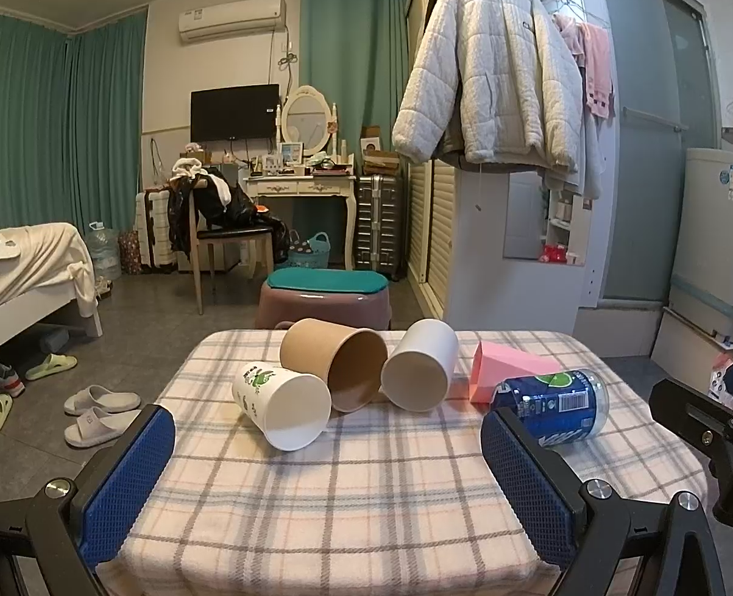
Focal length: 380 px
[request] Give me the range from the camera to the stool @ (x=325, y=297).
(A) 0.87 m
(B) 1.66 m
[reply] A
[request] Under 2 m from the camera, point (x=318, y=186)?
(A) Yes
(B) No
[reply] B
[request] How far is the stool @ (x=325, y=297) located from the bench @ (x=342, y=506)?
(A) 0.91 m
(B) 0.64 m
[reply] B
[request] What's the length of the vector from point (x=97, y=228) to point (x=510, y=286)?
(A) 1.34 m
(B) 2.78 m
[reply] B
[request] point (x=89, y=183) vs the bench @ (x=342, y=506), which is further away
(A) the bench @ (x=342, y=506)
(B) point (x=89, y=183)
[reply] B
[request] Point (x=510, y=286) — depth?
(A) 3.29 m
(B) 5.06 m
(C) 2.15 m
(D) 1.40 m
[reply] D
